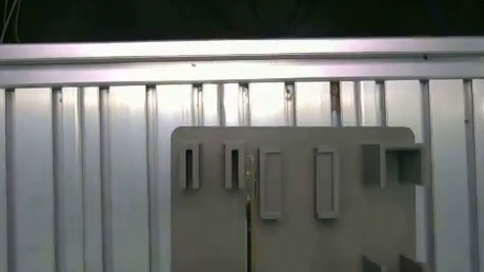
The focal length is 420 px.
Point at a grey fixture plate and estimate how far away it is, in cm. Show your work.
Position in the image: (335, 225)
Edge pixels: (172, 231), (415, 231)
Apparent size = 415 - 172 = 243 px
True size ≈ 20.6 cm
Depth = focal length × true size / apparent size = 420 × 20.6 / 243 = 35.6 cm
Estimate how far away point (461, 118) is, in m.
0.365
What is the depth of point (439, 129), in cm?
36.4
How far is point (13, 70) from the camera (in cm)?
35.6
